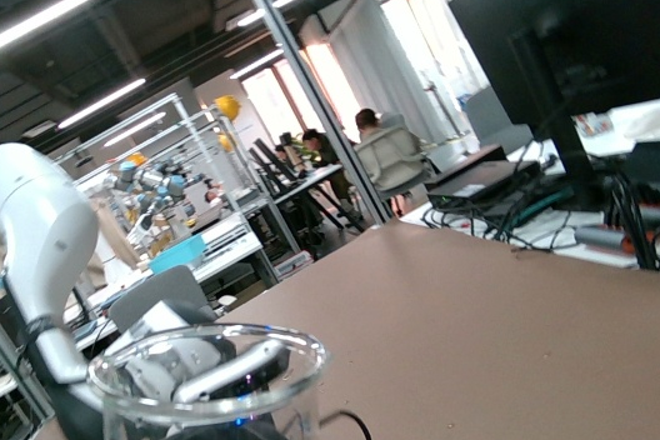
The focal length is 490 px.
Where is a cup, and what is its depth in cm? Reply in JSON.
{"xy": [210, 405], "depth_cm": 9.5}
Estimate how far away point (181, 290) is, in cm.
236.5
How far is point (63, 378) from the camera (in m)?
0.46
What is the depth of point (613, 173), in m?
0.80
